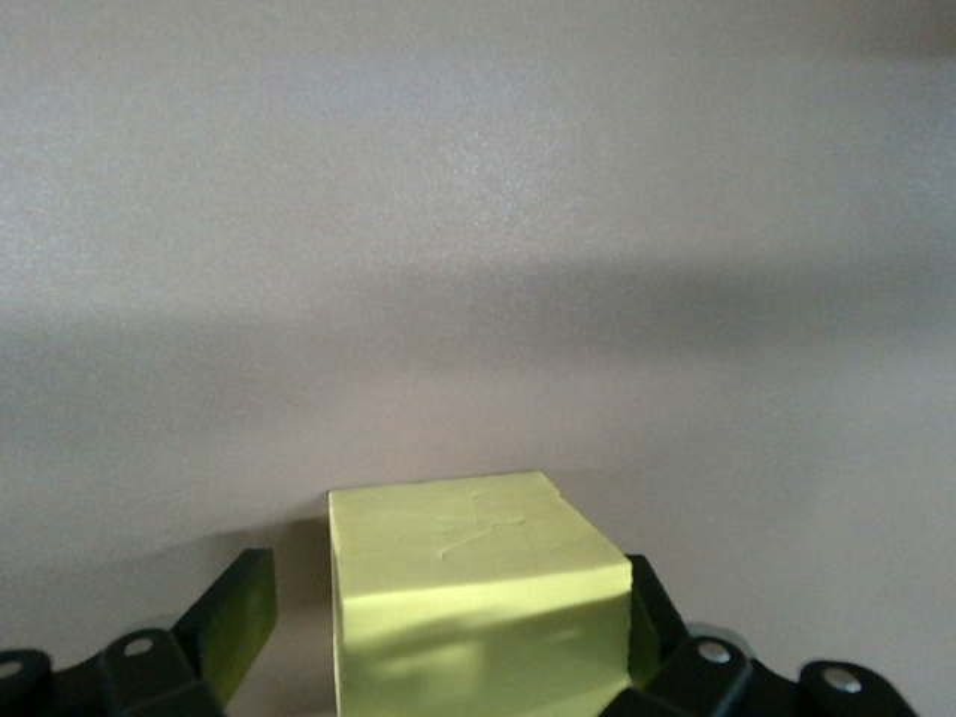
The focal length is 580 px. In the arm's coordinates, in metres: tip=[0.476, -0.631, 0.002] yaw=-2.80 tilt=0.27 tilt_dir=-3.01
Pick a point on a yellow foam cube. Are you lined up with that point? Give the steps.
Yellow foam cube: at (475, 595)
Going straight down, the gripper lands at: (446, 583)
Offset right in the picture: about -0.002 m
Offset up in the picture: about 0.022 m, ignoring height (the point only appears below the landing spot because of the viewpoint)
Picture right, in the arm's axes = (cos(yaw), sin(yaw)) = (cos(-2.80), sin(-2.80)) = (-0.942, -0.335)
Picture up, in the arm's axes = (-sin(yaw), cos(yaw)) = (0.335, -0.942)
Move = offset right * picture right + offset up * picture up = -0.002 * (-0.942, -0.335) + 0.022 * (0.335, -0.942) = (0.009, -0.020) m
Target = tip + move = (0.476, -0.631) + (0.009, -0.020) = (0.485, -0.651) m
Distance to move = sqrt(0.009^2 + (-0.020)^2) = 0.022 m
Lined up (within 0.02 m)? 0.022 >= 0.02, so no
